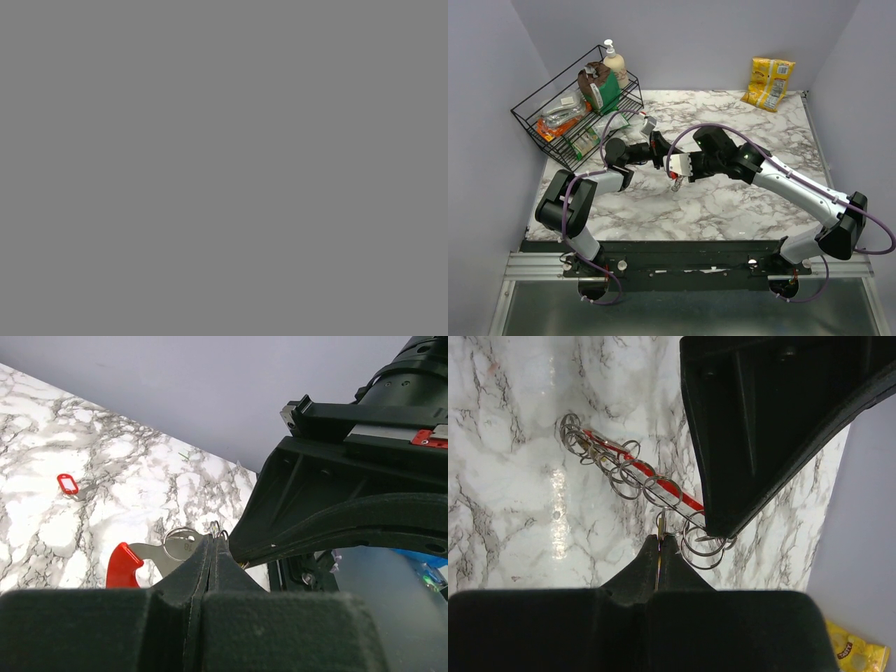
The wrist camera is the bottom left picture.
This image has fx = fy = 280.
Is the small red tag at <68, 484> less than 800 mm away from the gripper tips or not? yes
